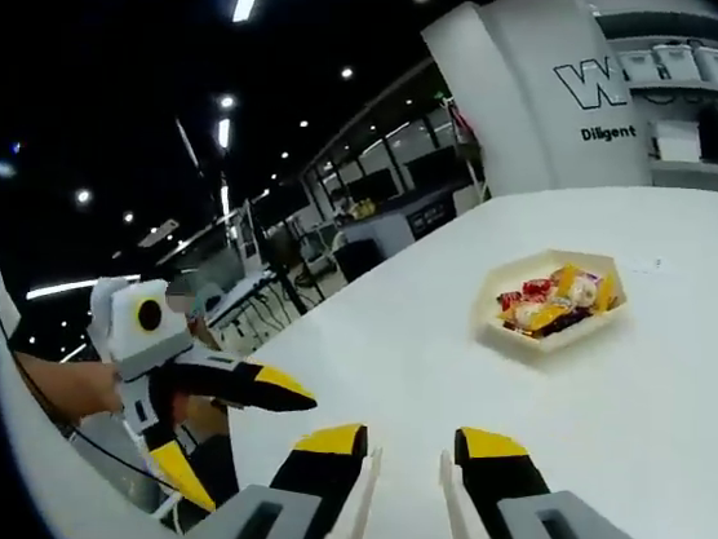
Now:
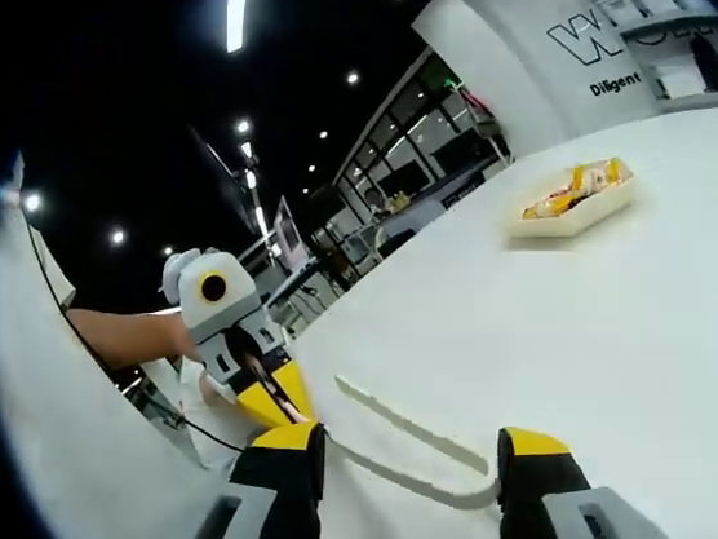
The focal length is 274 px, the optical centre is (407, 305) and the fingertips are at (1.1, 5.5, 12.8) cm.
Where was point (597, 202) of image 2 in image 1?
[581, 327]
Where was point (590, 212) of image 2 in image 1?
[571, 336]
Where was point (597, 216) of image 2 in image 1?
[576, 335]
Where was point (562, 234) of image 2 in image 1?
[535, 348]
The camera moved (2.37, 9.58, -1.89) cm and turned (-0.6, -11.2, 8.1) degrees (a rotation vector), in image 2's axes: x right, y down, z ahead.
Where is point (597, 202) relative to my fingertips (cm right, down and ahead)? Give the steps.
Same point in image 1: (581, 327)
Lens distortion: too large to triangulate
Estimated depth ≈ 21.4 cm
Right of the camera ≈ 19.3 cm
Down from the camera ≈ -10.5 cm
Offset = (right, down, depth) - fingertips = (19.3, -10.5, 21.4) - (1.1, 5.5, 12.8) = (18.2, -16.0, 8.6) cm
If I closed now, would that point be between the fingertips? no
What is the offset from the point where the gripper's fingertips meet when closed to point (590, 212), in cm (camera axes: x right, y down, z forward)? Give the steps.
Same point in image 1: (571, 336)
Lens distortion: too large to triangulate
Estimated depth ≈ 22.1 cm
Right of the camera ≈ 18.7 cm
Down from the camera ≈ -9.5 cm
Offset = (right, down, depth) - fingertips = (18.7, -9.5, 22.1) - (1.1, 5.5, 12.8) = (17.6, -15.0, 9.3) cm
If I closed now, would that point be between the fingertips? no
